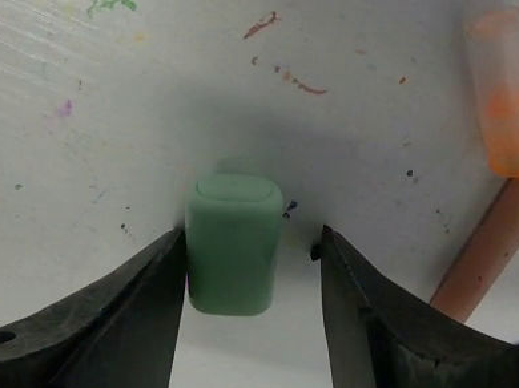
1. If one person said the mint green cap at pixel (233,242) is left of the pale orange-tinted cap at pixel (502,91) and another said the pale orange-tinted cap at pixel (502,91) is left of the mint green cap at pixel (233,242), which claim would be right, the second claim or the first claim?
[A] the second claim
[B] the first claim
B
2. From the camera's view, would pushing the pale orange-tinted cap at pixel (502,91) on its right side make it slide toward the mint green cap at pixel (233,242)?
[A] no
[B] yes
B
